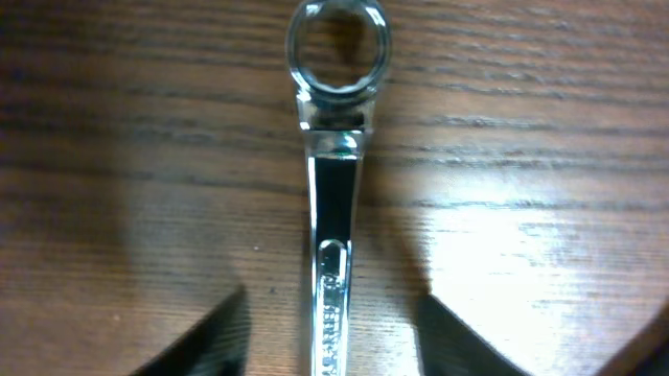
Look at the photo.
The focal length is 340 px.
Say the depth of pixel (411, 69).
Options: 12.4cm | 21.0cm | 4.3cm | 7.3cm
7.3cm
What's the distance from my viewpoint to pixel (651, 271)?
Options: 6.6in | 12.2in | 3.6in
3.6in
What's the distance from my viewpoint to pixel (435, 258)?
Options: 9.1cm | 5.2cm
9.1cm
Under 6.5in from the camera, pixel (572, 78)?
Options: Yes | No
Yes
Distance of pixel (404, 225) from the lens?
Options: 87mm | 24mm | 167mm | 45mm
87mm
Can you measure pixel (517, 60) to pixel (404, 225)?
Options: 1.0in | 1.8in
1.8in
